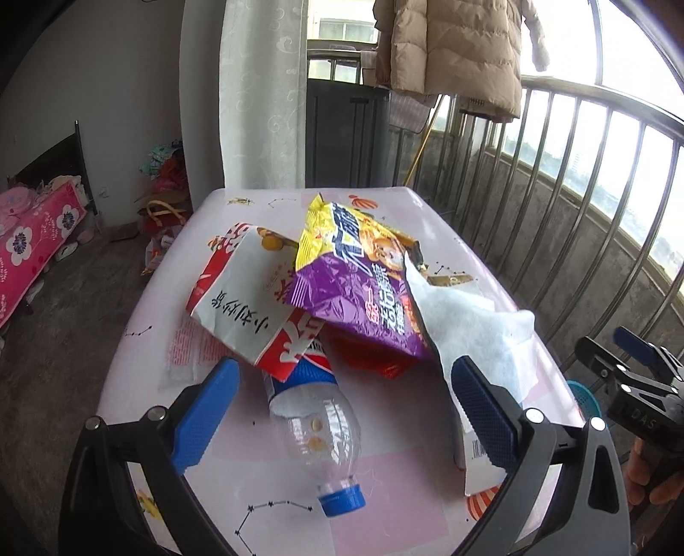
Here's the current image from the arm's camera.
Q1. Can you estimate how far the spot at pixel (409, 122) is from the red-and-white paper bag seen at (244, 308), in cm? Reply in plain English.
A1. About 138 centimeters.

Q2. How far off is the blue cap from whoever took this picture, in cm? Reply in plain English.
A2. Looks like 13 centimeters.

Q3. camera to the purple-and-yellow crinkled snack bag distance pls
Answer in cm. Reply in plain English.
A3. It's about 21 centimeters away.

